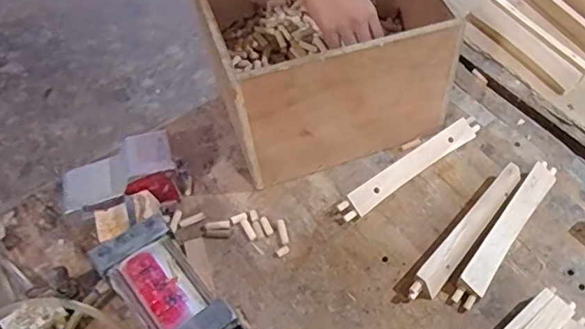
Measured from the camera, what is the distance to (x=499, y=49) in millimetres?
961

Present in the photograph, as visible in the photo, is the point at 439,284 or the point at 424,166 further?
the point at 424,166

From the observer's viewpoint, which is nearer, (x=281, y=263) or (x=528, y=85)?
(x=281, y=263)

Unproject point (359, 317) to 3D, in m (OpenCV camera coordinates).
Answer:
(0.094, 0.209, 0.722)

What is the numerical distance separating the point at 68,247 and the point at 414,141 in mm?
532

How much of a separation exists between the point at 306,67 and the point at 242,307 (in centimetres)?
33.1

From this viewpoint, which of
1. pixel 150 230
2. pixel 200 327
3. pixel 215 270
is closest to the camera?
pixel 200 327

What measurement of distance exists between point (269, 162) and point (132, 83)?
1.450 m

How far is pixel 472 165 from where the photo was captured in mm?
856

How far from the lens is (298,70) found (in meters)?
0.677

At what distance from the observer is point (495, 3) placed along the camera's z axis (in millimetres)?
990

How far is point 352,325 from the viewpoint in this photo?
716 millimetres

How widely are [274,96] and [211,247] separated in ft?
0.808

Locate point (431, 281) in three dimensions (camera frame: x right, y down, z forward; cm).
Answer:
(19.4, 16.3, 71.7)

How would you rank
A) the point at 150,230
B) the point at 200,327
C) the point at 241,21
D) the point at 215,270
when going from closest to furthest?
the point at 200,327
the point at 150,230
the point at 215,270
the point at 241,21

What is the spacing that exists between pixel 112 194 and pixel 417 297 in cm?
44.3

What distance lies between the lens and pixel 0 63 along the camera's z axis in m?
2.170

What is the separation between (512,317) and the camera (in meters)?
0.667

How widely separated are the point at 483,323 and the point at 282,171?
369mm

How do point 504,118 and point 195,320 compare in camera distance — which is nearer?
point 195,320

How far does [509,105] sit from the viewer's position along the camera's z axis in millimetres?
913

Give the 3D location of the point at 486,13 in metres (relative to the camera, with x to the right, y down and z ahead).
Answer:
(0.374, -0.292, 0.991)

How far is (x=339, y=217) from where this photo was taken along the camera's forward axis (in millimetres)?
804
